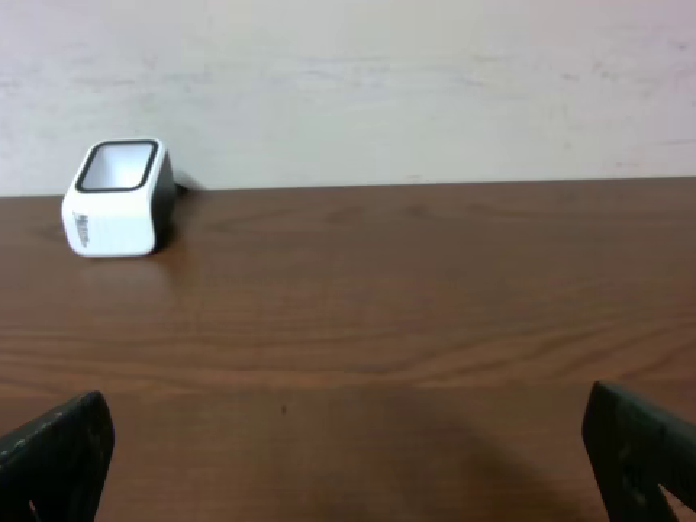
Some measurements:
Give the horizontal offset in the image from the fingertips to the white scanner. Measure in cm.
21.2 centimetres left
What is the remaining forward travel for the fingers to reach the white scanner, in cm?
35.3 centimetres
